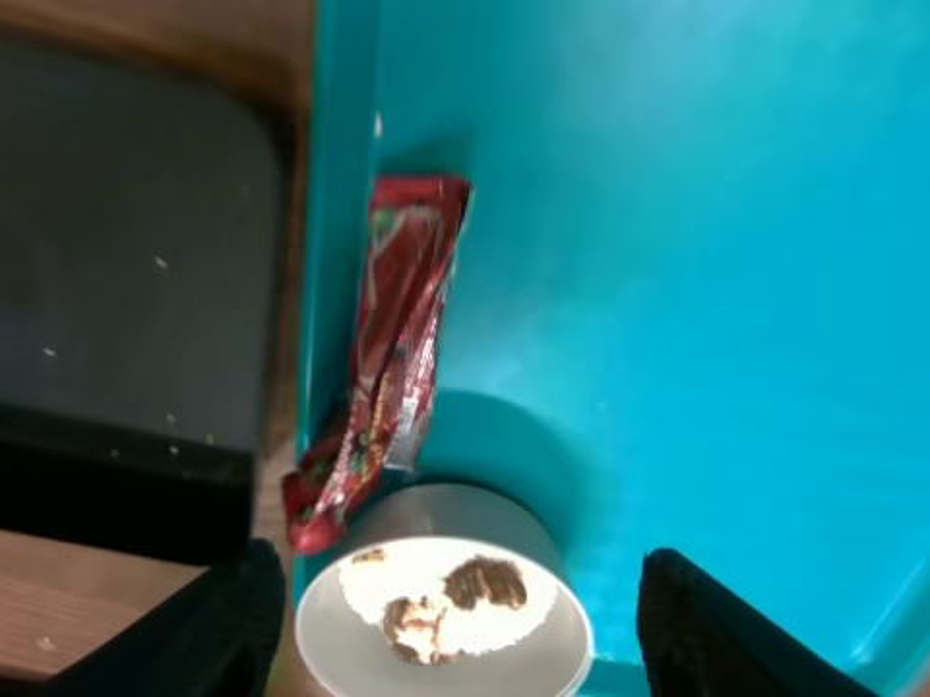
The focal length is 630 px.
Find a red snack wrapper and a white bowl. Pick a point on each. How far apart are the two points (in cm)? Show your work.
Red snack wrapper: at (372, 438), depth: about 21.5 cm
White bowl: at (450, 512), depth: about 24.6 cm
Difference across the image: about 4.2 cm
Depth difference = 24.6 - 21.5 = 3.1 cm
Distance = sqrt(difference across the image^2 + depth difference^2) = sqrt(4.2^2 + 3.1^2) = 5.2 cm
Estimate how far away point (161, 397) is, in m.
0.26
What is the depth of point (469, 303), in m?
0.23
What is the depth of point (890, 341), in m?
0.24
